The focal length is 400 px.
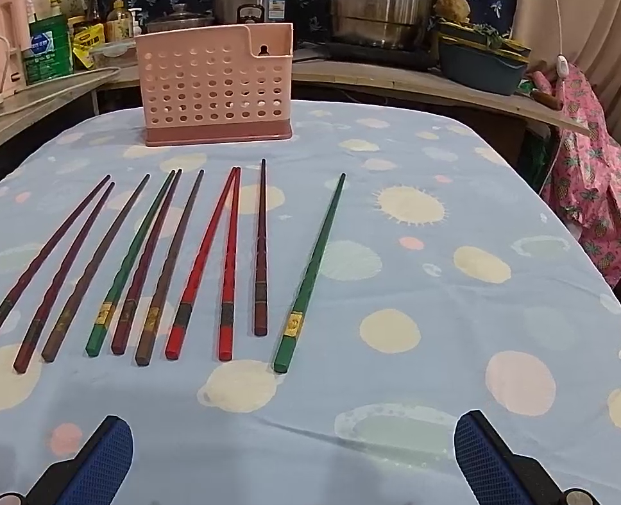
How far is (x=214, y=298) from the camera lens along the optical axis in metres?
0.242

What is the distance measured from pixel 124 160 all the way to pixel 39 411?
1.109 feet

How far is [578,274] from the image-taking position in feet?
0.934

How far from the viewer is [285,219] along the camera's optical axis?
320 millimetres

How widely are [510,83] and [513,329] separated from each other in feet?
2.718

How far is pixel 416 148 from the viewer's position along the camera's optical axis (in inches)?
18.85

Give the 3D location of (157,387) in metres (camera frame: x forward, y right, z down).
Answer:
(0.185, -0.079, 0.067)

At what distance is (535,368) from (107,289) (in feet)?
0.917

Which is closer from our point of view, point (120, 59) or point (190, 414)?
point (190, 414)

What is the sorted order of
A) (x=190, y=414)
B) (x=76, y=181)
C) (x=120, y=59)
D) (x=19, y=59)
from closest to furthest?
(x=190, y=414) → (x=76, y=181) → (x=19, y=59) → (x=120, y=59)

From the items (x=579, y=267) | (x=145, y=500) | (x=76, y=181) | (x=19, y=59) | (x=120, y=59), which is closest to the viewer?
(x=145, y=500)

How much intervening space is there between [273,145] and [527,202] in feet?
0.966

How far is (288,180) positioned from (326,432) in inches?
10.23

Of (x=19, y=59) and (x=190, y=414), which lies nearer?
(x=190, y=414)

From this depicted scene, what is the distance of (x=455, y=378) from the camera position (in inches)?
7.76

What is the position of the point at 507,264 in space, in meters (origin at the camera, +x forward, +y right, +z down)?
(0.286, 0.155, 0.005)

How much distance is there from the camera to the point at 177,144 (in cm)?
46.5

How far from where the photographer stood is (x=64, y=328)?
210 millimetres

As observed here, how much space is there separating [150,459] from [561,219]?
3.458 ft

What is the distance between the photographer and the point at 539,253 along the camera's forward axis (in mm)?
304

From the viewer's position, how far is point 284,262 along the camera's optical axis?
274 mm

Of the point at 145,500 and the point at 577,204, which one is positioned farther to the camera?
the point at 577,204

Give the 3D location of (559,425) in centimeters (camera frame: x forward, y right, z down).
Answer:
(17.0, 13.7, 8.8)
